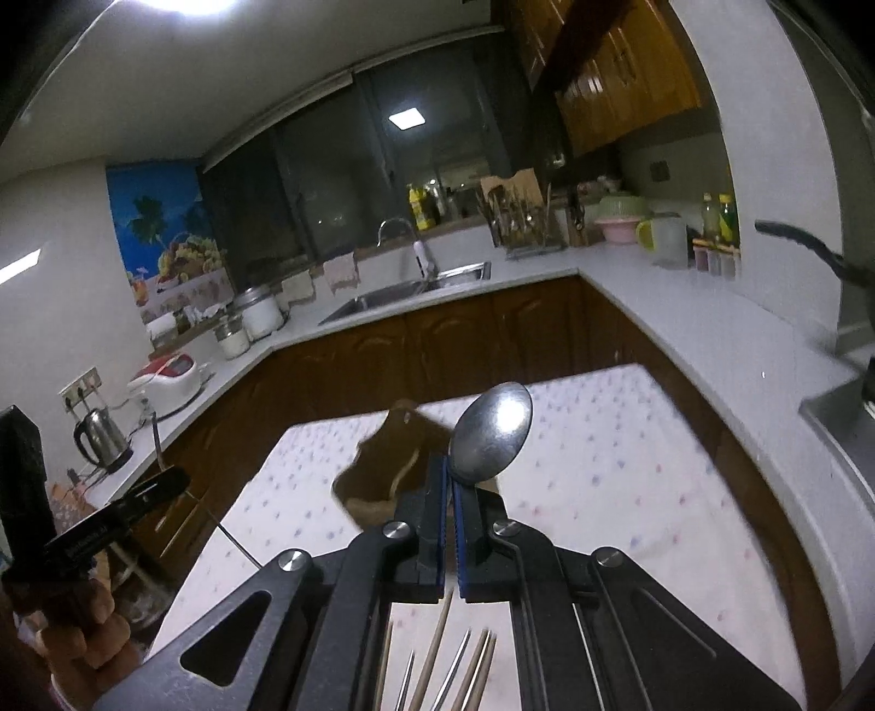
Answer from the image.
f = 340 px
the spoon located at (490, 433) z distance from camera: 10.5 cm
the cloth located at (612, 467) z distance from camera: 38.5 cm
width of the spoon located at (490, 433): 3.6 cm
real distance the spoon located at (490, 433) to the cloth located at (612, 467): 35.9 cm
